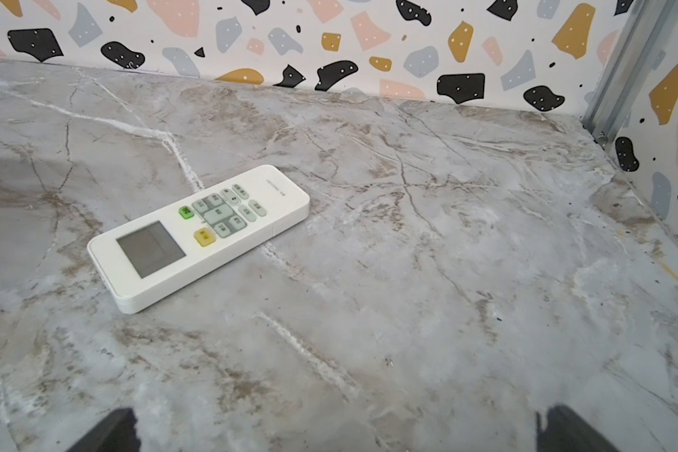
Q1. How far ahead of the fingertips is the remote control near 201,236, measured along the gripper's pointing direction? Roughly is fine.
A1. About 6 inches, forward only.

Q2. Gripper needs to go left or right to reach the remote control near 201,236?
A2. The answer is left.

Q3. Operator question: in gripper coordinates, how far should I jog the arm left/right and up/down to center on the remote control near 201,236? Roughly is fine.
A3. Go 3 inches left and 2 inches down.

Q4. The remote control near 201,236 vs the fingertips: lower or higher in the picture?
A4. The remote control near 201,236 is higher in the picture.

